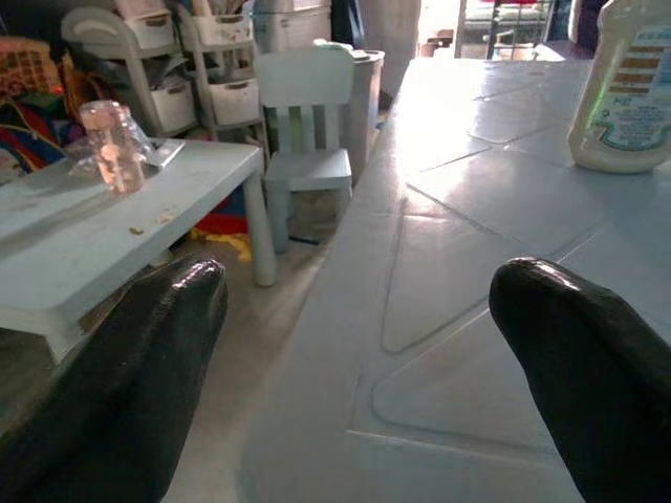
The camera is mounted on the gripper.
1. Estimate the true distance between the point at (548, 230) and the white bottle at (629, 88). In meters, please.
Around 0.113 meters, point to point.
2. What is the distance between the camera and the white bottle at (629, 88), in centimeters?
25.7 centimeters.
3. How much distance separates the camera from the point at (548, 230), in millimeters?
It's roughly 227 millimeters from the lens.
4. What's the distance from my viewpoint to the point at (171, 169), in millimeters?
The camera is 1056 millimeters from the point at (171, 169).
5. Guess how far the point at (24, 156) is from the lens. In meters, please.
Looks like 1.159 meters.
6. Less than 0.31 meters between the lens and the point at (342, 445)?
yes
